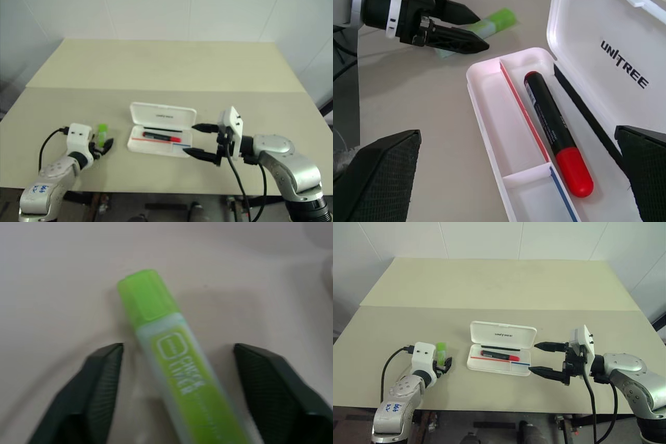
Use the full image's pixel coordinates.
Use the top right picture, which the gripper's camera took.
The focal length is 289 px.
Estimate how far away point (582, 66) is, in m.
0.251
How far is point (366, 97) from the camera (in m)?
0.307
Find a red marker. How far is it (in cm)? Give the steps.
Location: (557, 132)
Edge pixels: (547, 139), (568, 130)
Size in the image = √((568 − 547)² + (139 − 130)²) = 23 px
Actual size ≈ 1.7 cm
Depth = focal length × actual size / size in the image = 289 × 1.7 / 23 = 21.4 cm
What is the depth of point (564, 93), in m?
0.266
